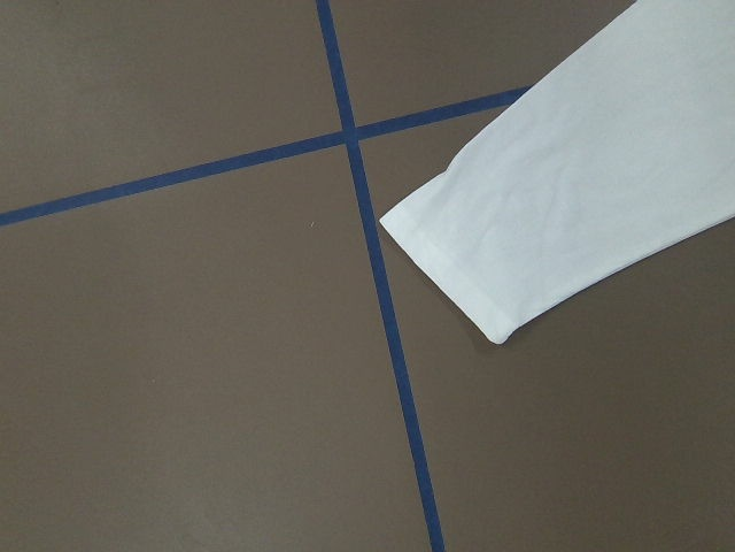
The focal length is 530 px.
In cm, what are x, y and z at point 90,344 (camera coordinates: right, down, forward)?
(-22.1, 5.2, 42.4)

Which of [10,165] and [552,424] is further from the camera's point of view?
[10,165]

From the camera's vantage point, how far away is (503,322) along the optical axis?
15.51 inches

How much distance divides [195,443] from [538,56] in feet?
1.282

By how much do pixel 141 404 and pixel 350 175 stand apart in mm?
243

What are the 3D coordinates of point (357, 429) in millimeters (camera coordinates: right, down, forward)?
(-8, 114, 406)

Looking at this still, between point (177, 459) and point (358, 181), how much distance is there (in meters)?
0.259

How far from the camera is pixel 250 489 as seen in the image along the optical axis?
0.414 m

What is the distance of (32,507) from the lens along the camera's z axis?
0.429 m

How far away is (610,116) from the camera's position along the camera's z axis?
1.273 feet

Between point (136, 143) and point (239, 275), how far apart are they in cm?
13.3

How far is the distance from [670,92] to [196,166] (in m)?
0.355

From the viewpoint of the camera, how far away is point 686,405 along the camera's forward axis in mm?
385

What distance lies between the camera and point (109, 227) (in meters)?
0.422

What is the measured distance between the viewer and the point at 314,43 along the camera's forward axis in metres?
0.406

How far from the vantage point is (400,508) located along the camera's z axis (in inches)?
15.89

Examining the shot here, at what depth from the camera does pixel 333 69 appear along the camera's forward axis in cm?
40.5

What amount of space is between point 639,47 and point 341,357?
1.032 feet

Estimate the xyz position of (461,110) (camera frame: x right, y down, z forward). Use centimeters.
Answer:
(6.9, -12.5, 39.8)
